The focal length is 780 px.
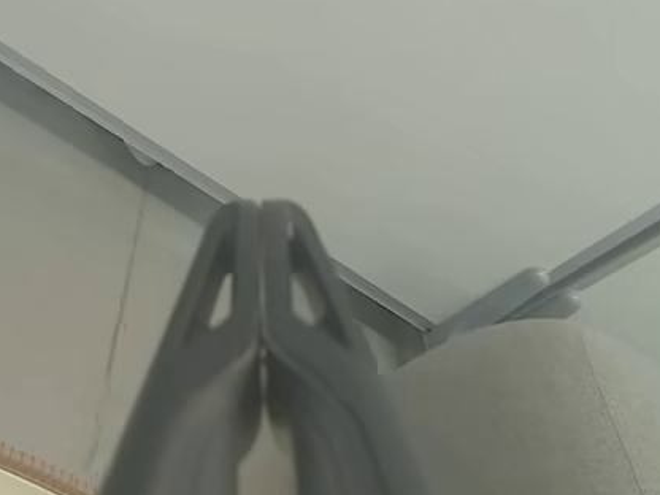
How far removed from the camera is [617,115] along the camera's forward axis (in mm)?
852

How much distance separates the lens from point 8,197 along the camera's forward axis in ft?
2.371

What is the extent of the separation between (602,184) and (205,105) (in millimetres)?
473

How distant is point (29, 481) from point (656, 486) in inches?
16.65

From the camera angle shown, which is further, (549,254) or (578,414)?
(549,254)

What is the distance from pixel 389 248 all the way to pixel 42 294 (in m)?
0.455

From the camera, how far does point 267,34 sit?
2.430 feet

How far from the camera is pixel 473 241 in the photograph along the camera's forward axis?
100.5 cm

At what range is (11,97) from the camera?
0.789m

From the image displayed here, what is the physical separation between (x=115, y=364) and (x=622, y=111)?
582 millimetres

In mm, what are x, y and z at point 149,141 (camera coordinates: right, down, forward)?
(-199, -115, 845)

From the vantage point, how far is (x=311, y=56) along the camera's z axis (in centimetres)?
76.6

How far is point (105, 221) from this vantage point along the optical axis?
800mm

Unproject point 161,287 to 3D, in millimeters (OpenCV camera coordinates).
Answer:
(-174, 41, 811)

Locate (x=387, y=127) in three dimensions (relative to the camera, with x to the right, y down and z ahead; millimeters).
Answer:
(63, -131, 849)

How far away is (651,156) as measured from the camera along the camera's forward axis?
902 mm

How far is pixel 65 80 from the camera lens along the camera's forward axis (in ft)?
2.527

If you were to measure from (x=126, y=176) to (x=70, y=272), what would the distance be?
0.158 meters

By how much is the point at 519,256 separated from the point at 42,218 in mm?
593
